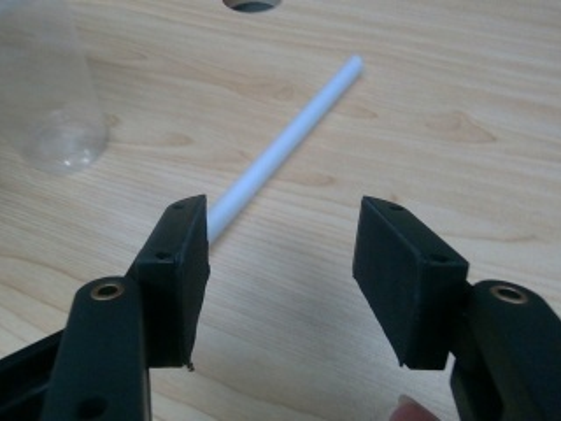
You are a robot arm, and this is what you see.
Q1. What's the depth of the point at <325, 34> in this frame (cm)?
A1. Looks like 28.3cm.

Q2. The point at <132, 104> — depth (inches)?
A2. Around 9.2in.

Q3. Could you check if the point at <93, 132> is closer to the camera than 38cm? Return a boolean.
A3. True

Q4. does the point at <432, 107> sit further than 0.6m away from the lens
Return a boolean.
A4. False

